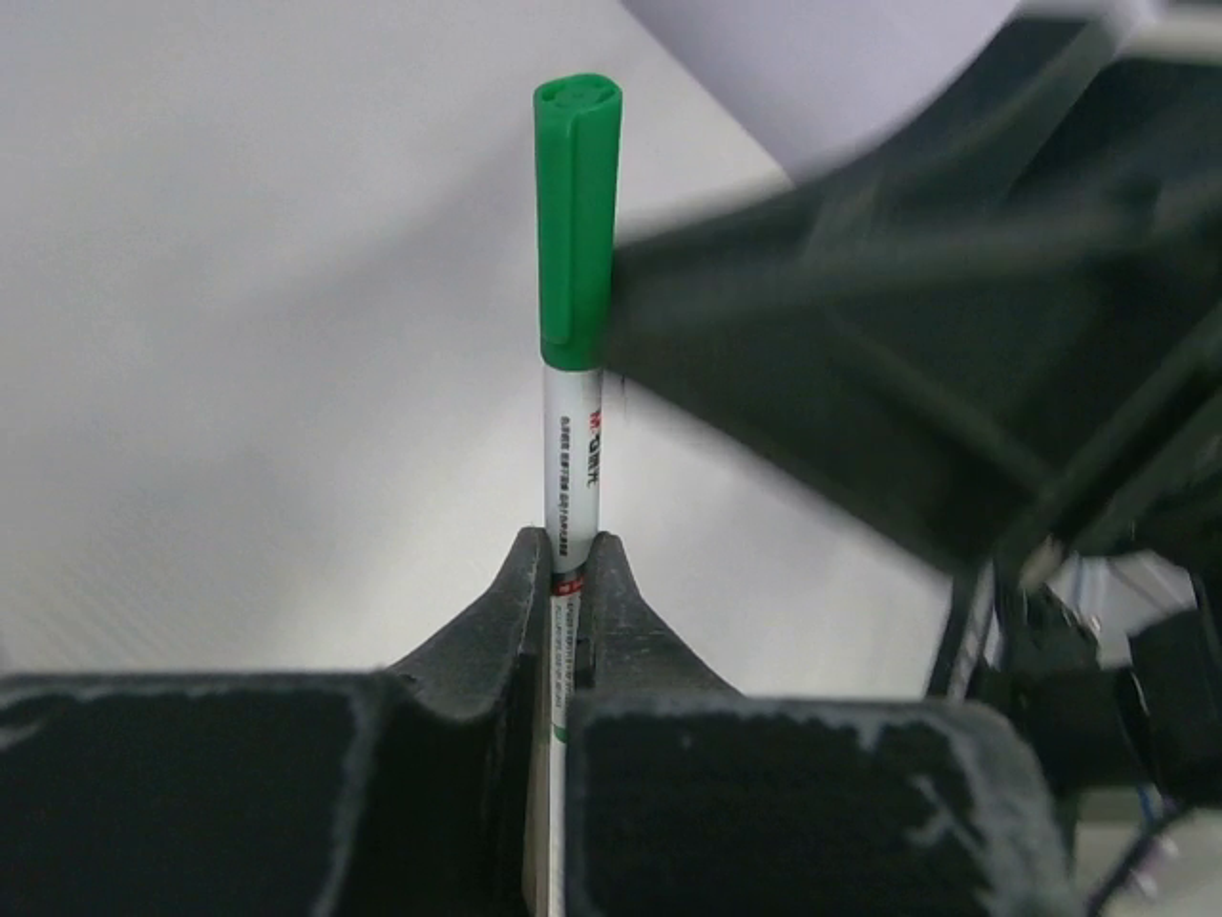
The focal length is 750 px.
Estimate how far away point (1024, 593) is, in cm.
47.4
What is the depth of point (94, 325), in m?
0.272
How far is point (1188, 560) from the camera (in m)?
0.192
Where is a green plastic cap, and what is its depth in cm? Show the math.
Position in the image: (579, 109)
Edge pixels: (577, 75), (577, 369)
Apparent size = 369 − 75 = 294 px
Actual size ≈ 4.1 cm
Depth = focal length × actual size ÷ apparent size = 750 × 4.1 ÷ 294 = 10.5 cm
